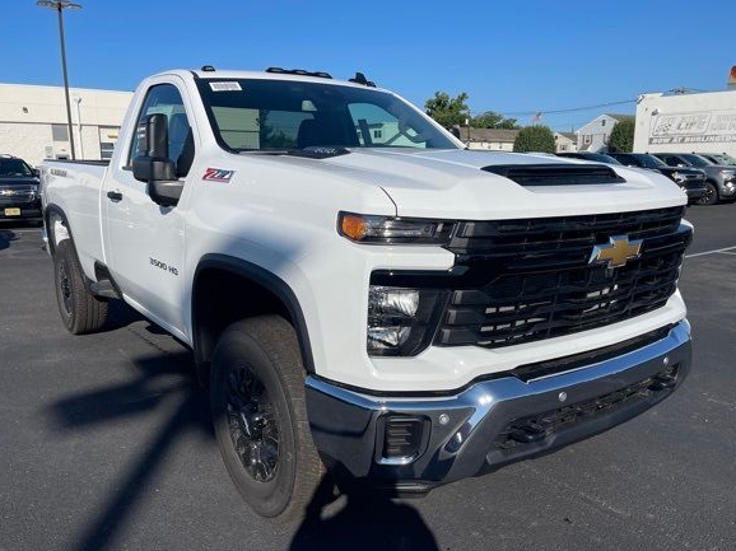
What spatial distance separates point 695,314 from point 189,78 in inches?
212

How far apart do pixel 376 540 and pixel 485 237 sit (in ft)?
4.63

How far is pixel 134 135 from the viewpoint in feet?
14.1

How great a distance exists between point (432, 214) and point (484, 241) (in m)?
0.21

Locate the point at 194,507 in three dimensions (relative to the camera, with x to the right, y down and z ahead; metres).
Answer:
(-0.80, 1.07, 3.03)

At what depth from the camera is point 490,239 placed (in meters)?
2.27

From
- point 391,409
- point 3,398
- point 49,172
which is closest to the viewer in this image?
point 391,409

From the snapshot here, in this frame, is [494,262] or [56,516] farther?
[56,516]

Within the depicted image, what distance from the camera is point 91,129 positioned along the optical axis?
133ft

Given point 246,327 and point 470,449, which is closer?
point 470,449

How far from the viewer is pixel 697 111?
31963 mm

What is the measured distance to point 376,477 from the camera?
7.42 ft

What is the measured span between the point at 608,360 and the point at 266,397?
1.43 metres

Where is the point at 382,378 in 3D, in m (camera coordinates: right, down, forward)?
(0.05, 0.35, 2.21)

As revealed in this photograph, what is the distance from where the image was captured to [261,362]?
8.73 ft

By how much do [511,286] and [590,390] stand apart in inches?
21.9

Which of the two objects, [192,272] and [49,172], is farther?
[49,172]

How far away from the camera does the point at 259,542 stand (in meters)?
2.76

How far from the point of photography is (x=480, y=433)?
225cm

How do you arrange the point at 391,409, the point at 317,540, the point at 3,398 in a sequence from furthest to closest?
the point at 3,398 → the point at 317,540 → the point at 391,409

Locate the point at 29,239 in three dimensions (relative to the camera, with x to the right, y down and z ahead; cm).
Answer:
(-638, -67, 1251)

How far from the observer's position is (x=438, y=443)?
223 cm

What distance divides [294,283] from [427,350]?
0.55m
